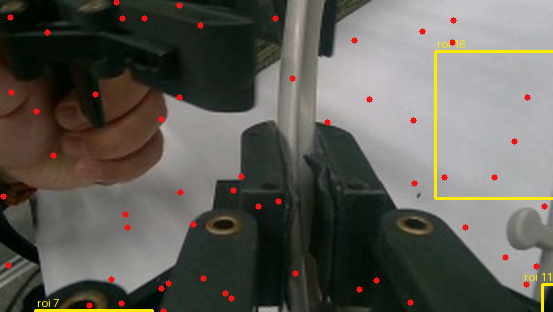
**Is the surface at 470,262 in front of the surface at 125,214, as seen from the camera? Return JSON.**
{"answer": true}

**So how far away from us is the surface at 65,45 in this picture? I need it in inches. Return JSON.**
{"answer_in": 4.7}

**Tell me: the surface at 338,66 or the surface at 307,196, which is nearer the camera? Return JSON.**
{"answer": "surface at 307,196"}

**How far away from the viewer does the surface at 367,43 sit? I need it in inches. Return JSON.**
{"answer_in": 12.5}

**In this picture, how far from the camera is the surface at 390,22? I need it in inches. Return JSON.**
{"answer_in": 13.0}

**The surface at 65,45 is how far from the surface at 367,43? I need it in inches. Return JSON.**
{"answer_in": 9.5}

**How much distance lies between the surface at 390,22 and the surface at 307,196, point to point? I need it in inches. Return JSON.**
{"answer_in": 11.0}

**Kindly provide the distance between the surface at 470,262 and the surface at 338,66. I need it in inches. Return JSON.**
{"answer_in": 10.1}

